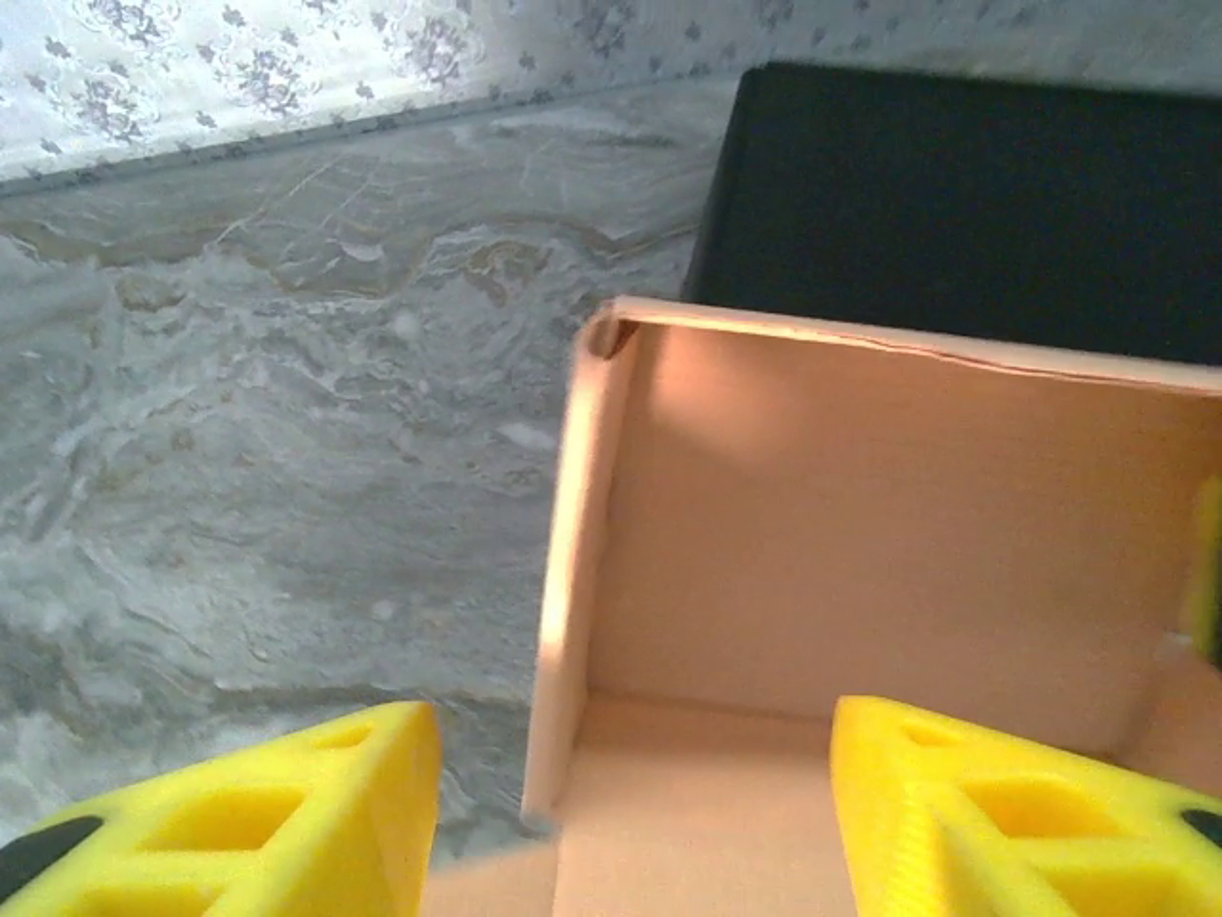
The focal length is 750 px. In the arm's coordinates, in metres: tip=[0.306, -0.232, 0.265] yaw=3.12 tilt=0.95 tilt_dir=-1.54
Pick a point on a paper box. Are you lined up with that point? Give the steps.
Paper box: pixel (898, 497)
Where the gripper would land if it went straight down: (659, 800)
Error right in the image ≈ 0.058 m
Error up in the image ≈ 0.061 m
Image right, in the arm's axes = (cos(yaw), sin(yaw)) = (cos(3.12), sin(3.12)) = (-1.000, 0.022)
Image up, in the arm's axes = (-sin(yaw), cos(yaw)) = (-0.022, -1.000)
Move = error right × image right + error up × image up = 0.058 × (-1.000, 0.022) + 0.061 × (-0.022, -1.000) = (-0.059, -0.060) m
New position = tip + move = (0.306, -0.232) + (-0.059, -0.060) = (0.247, -0.292) m
Distance to move = √((-0.059)² + (-0.060)²) = 0.084 m
Lined up (within 0.02 m)? 0.084 ≥ 0.02, so no
